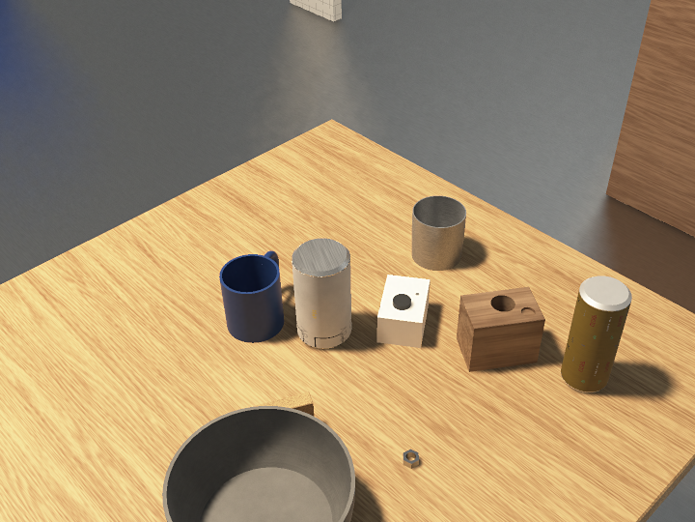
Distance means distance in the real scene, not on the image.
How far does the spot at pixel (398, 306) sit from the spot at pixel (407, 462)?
Around 19.4cm.
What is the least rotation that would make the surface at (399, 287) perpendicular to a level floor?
Around 90 degrees.
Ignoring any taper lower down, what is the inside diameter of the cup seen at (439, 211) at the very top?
Around 6.7cm.
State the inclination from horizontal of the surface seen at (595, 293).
Around 0 degrees.
